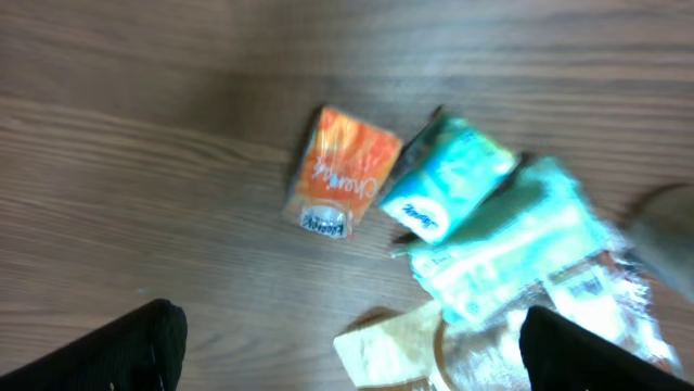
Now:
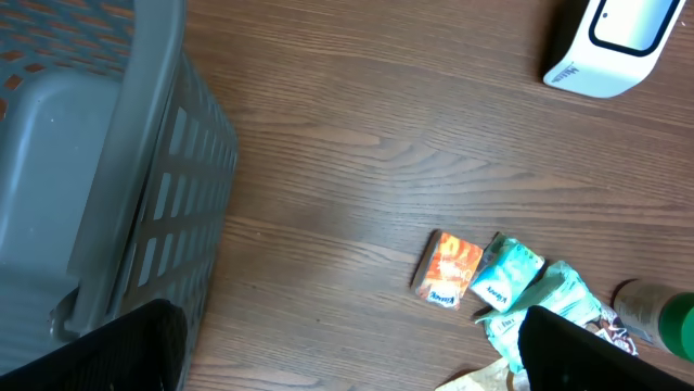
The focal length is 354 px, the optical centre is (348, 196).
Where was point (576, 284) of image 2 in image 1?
[567, 201]
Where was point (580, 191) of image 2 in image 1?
[614, 20]
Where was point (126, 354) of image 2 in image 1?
on the gripper
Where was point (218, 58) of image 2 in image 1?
out of view
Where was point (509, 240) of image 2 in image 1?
[453, 123]
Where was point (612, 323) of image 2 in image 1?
[621, 255]
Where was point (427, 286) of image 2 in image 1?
[298, 206]
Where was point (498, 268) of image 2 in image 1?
[426, 176]
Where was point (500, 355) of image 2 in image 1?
[431, 297]
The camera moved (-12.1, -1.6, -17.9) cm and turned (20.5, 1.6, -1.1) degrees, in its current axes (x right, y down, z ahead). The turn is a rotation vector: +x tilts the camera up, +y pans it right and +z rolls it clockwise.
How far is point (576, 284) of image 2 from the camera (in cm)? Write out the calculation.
Same point in image 1: (567, 201)
Lens distortion: small
Corrected for the turn = (567, 201) rotated by (-20.5, -1.6, 1.1) degrees = (568, 337)
Parallax in y = 337 - 284 = 53 px
Pixels from centre = 337 - 196 = 141 px
Depth = (focal length * move down - pixels from centre * move ahead) / parallax = (354 * (-1.6) - 141 * (-17.9)) / 53 = (-566.4 - (-2523.9)) / 53 = 1957.5 / 53 = 36.9 cm
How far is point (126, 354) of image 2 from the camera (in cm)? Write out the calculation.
Same point in image 1: it moves with the camera, so can't triangulate
Estimated depth: about 7.5 cm
